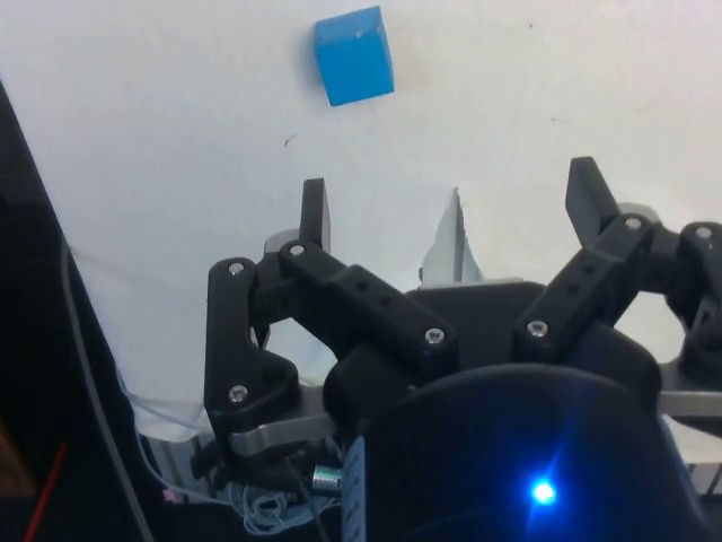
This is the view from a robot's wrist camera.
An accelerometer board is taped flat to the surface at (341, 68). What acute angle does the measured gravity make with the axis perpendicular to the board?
1°
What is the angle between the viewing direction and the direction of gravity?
39°
